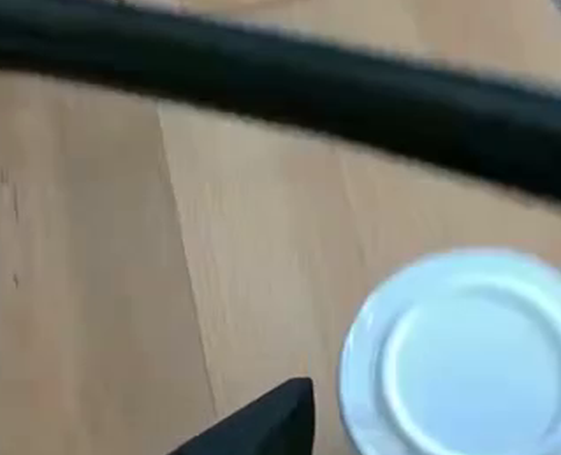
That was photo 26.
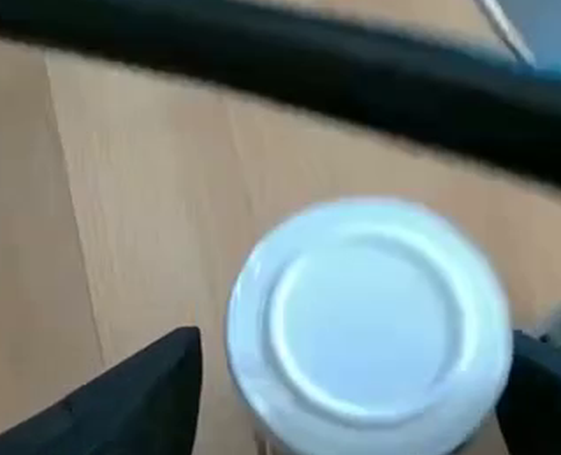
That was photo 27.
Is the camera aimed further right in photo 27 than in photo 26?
yes
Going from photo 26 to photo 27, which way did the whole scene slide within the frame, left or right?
left
